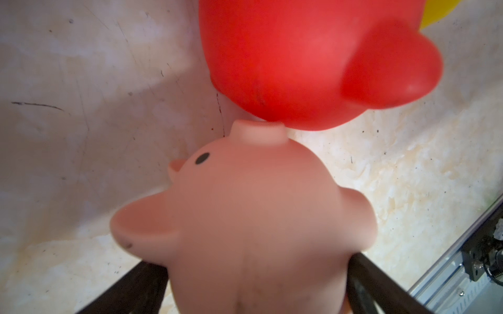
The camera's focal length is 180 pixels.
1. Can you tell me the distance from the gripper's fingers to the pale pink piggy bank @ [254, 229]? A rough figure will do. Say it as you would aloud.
Four centimetres.
